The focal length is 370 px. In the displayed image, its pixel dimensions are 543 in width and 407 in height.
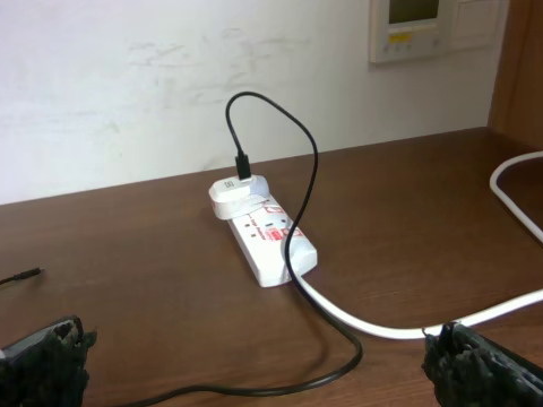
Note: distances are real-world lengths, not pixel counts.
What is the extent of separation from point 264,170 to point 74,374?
0.54m

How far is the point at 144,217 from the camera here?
51.3cm

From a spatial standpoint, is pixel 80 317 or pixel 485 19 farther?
pixel 485 19

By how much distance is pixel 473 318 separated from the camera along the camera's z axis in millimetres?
304

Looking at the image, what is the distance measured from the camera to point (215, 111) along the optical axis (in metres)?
0.59

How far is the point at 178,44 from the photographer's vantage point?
53.6 cm

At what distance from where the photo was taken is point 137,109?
1.861 ft

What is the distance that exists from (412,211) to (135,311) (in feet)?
1.13

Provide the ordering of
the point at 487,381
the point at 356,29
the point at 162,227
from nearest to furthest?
1. the point at 487,381
2. the point at 162,227
3. the point at 356,29

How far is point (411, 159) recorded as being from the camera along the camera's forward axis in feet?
1.97

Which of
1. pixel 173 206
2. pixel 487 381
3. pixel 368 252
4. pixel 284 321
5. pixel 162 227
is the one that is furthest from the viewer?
pixel 173 206

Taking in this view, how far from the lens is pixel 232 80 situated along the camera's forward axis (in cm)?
57.5

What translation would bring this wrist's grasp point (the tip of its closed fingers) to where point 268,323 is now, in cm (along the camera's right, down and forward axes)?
(0.0, 7.3, 23.3)

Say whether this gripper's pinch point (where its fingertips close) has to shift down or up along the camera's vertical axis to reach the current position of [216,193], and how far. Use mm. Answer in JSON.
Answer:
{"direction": "up", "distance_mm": 46}

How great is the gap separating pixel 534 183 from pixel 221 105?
46.4 centimetres

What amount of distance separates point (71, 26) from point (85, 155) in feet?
0.62

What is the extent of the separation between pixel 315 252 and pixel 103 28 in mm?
429

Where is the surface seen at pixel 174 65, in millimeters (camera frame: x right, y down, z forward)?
(-146, -209, 548)

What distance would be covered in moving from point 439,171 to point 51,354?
57.0cm

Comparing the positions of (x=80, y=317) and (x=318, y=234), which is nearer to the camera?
(x=80, y=317)

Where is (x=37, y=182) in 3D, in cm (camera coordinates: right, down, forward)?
(-38.2, -3.4, 58.8)

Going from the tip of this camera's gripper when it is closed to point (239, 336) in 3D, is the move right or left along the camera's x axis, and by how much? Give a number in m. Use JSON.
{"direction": "left", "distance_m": 0.026}

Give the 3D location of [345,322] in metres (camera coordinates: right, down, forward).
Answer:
(0.064, 0.103, 0.319)

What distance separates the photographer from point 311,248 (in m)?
0.38

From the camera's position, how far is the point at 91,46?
515mm

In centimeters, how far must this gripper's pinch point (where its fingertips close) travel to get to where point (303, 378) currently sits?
21.0

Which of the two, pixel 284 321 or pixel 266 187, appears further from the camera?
pixel 266 187
